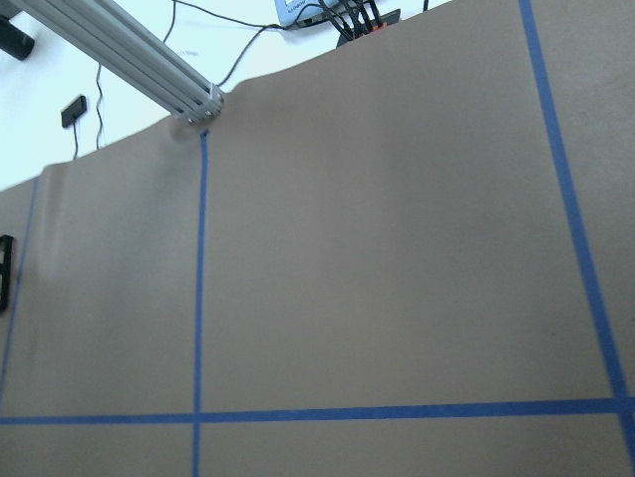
Can you tell how far the point at (25, 236) is from the camera?
0.774 m

Camera-to-point at (222, 216) range?
0.550 m

I want to know how far the point at (536, 203) is from the camera.
0.387 m

